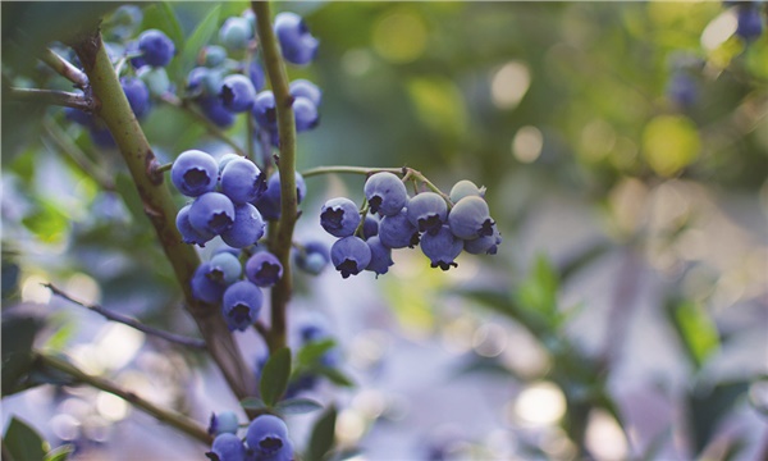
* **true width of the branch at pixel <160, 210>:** 1.0 cm
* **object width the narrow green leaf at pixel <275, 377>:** 1.0 cm
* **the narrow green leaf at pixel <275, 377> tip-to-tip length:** 2.2 cm
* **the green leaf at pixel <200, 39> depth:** 53.1 cm
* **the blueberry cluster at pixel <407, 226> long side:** 5.5 cm
